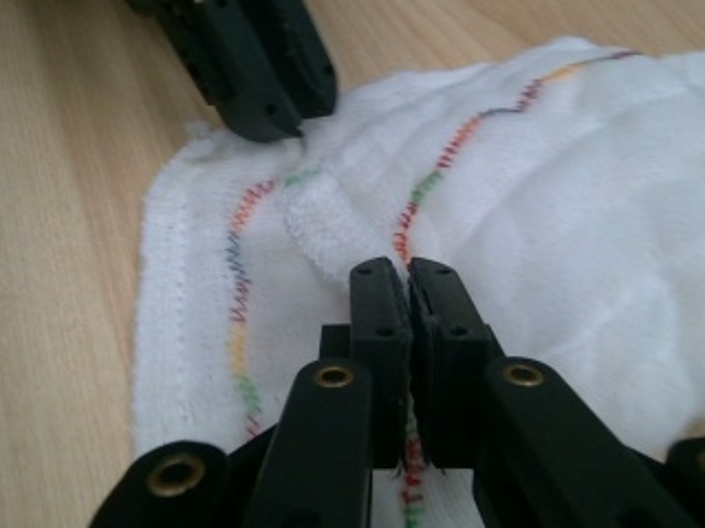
Going by depth from the camera, is pixel (487, 348) the nearer one relative to pixel (463, 201)?
(A) No
(B) Yes
B
Going by depth from the camera, is pixel (45, 443) the nearer one relative to pixel (551, 27)?
(A) No
(B) Yes
B
Going by depth from the camera, is pixel (5, 47) the nearer one relative to pixel (67, 438)?
(A) Yes
(B) No
B
